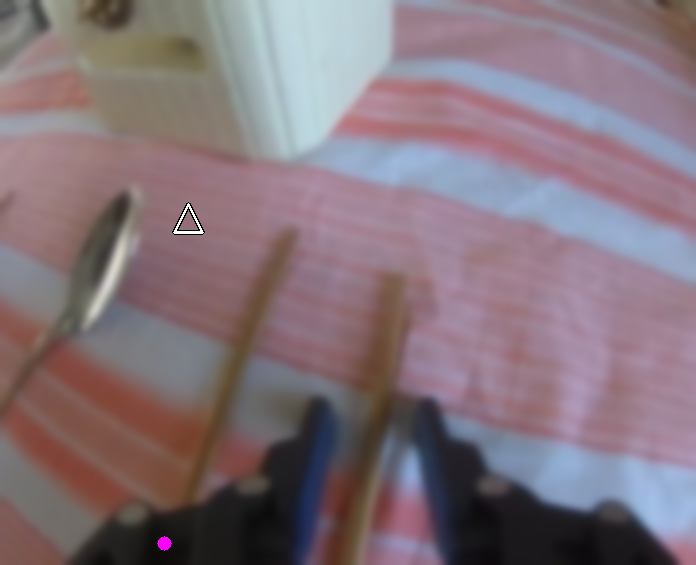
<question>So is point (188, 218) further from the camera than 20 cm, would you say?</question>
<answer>No</answer>
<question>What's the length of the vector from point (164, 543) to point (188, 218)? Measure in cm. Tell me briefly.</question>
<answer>Around 13.1 cm, point to point.</answer>
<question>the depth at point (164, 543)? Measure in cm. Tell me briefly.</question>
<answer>That's 6.2 cm.</answer>
